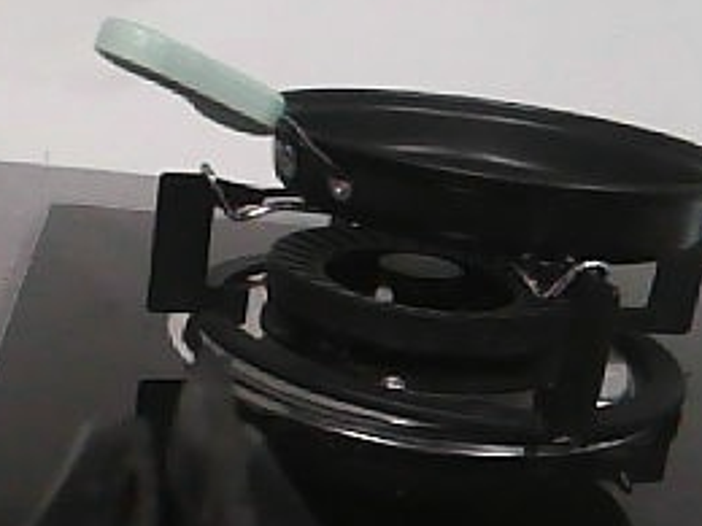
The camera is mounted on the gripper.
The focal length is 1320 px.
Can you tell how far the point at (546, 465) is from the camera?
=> About 42.3 cm.
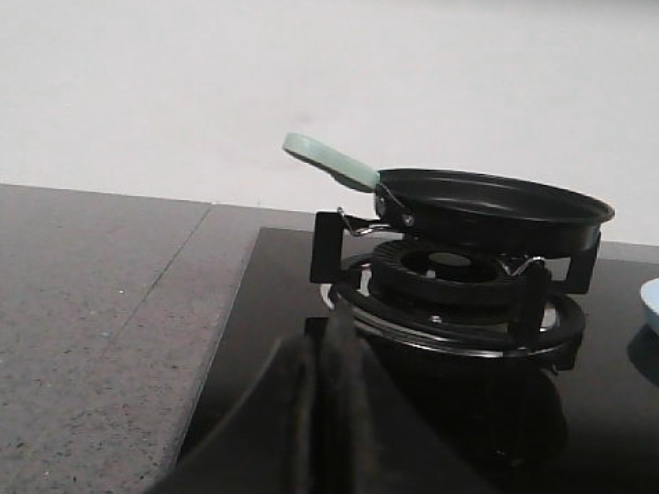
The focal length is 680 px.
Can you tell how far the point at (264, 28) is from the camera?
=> About 69.7 cm.
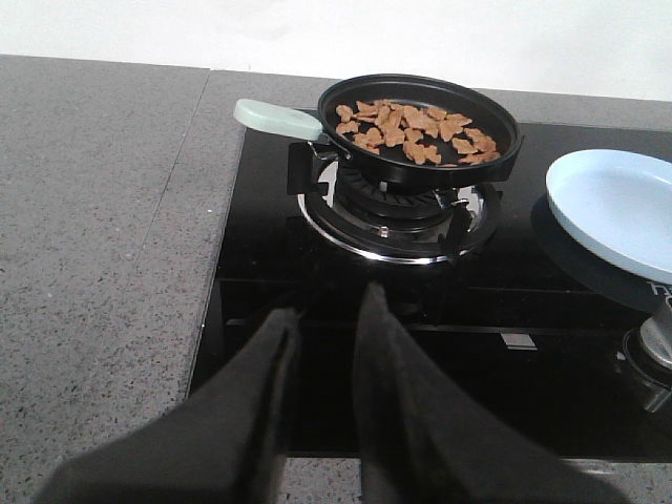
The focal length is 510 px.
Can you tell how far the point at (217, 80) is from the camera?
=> About 65.4 cm.
